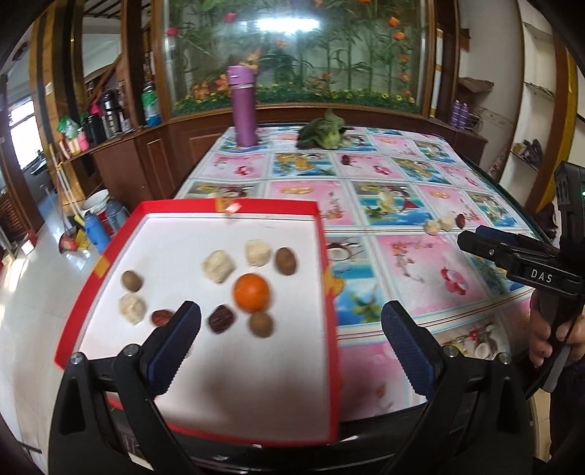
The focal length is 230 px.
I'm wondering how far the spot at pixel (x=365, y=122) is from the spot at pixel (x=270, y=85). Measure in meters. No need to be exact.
0.66 meters
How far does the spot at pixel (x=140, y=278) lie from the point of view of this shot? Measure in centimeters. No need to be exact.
21 centimeters
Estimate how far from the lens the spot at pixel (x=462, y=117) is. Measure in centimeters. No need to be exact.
108 centimeters
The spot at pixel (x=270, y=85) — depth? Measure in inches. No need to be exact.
46 inches
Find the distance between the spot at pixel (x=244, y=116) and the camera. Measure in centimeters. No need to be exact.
50 centimeters
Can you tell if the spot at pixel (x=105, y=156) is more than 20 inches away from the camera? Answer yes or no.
yes
